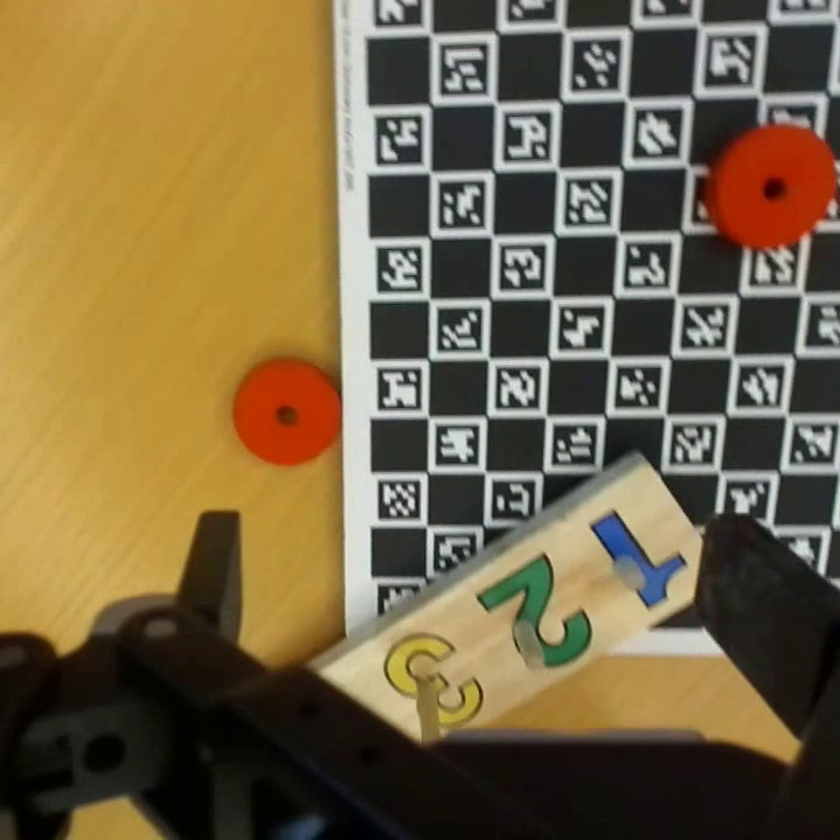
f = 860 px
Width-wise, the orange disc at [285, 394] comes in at 3.6 cm.
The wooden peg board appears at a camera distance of 29.4 cm.
